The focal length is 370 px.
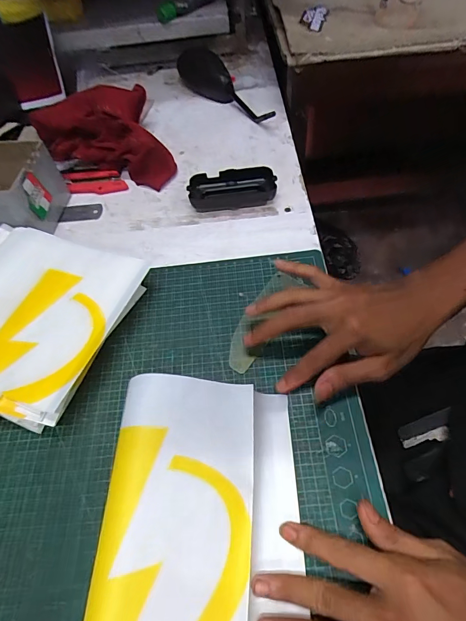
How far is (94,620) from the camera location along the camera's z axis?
21.6 cm

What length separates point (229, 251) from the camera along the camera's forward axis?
45.0 centimetres

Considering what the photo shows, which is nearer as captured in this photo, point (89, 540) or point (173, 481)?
point (173, 481)

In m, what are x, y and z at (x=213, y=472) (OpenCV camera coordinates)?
(-0.014, 0.118, 0.268)

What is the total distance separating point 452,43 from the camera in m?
0.512

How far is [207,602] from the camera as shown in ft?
0.763

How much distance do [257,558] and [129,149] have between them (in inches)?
20.45

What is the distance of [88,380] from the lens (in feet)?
1.220

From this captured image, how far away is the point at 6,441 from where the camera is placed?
1.131ft

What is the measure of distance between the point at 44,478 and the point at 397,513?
0.349 m

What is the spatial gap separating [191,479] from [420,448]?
274 millimetres

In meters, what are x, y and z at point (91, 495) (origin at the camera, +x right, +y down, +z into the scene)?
(-0.119, 0.155, 0.309)

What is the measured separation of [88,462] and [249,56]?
81.9 cm

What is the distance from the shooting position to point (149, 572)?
0.229 m

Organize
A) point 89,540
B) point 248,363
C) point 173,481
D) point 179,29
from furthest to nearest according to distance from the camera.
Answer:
point 179,29, point 248,363, point 89,540, point 173,481

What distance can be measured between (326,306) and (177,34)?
0.677 meters

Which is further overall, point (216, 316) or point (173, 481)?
point (216, 316)

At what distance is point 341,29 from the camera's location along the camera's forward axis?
567mm

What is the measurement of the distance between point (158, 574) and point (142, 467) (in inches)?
2.51

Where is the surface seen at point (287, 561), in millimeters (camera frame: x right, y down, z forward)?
(41, 186, 274)

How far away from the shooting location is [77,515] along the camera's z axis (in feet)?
0.987

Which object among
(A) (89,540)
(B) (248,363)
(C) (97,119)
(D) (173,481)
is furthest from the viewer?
(C) (97,119)

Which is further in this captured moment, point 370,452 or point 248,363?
point 248,363
